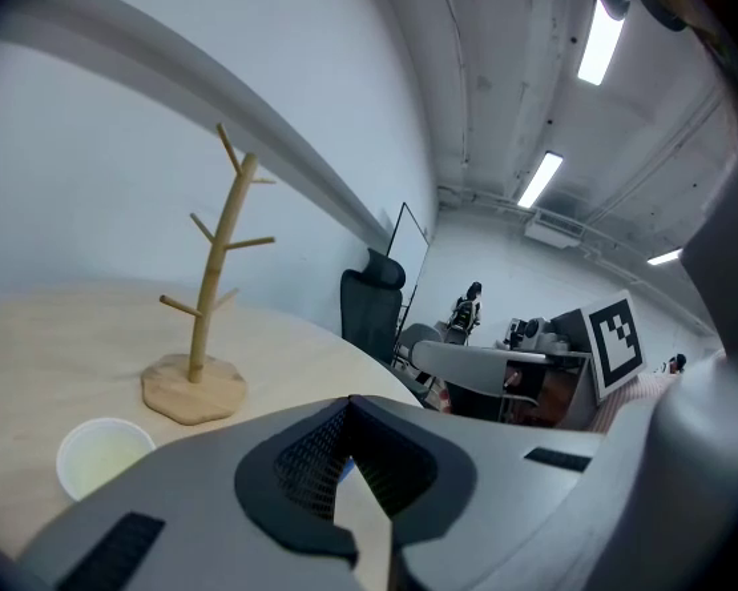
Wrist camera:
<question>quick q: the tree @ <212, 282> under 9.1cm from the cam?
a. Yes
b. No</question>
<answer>b</answer>
